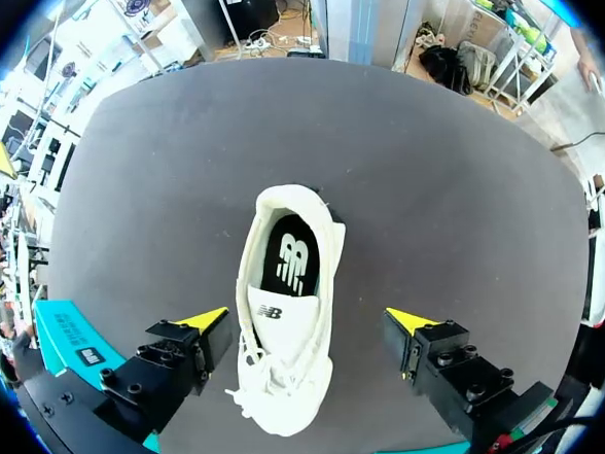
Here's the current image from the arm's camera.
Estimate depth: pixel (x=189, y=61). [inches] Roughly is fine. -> 52 inches.
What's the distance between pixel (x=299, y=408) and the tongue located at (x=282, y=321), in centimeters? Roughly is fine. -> 11 centimeters.
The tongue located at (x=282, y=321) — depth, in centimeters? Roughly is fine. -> 15 centimeters.
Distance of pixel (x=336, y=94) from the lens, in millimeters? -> 297 millimeters.
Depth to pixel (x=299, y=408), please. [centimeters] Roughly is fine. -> 16 centimeters.
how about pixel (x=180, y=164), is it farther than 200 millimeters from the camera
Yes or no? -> Yes.
